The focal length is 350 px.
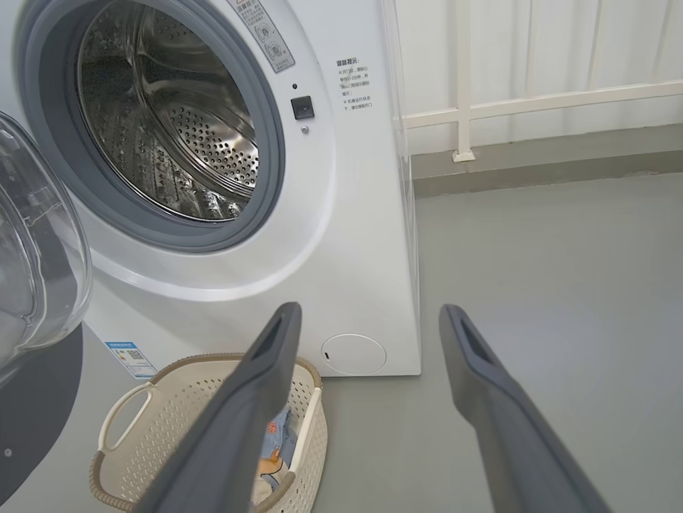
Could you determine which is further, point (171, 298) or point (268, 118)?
point (171, 298)

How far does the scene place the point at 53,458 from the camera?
60.9cm

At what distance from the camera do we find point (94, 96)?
489mm

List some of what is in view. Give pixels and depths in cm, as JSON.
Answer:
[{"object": "blue sticker", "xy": [129, 358], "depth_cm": 67.1}, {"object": "low grey kerb", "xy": [616, 152], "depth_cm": 96.3}]

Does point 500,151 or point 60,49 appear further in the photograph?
point 500,151

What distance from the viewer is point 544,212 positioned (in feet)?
3.024

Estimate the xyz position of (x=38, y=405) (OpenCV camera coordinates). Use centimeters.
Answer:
(-30.1, 14.8, 35.0)

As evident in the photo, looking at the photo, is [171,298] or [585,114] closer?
[171,298]

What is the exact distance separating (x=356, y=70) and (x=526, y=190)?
0.912 m

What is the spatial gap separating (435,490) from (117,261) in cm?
55.2

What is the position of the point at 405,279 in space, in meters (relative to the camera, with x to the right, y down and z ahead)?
(0.082, 0.030, 0.450)

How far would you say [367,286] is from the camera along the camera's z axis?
1.534 ft

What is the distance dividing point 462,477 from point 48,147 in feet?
2.219

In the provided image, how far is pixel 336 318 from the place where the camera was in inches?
20.28

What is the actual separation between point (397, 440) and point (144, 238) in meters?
0.467

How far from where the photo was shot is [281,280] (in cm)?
48.8

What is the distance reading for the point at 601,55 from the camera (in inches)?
35.85

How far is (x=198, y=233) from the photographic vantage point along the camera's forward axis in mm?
504
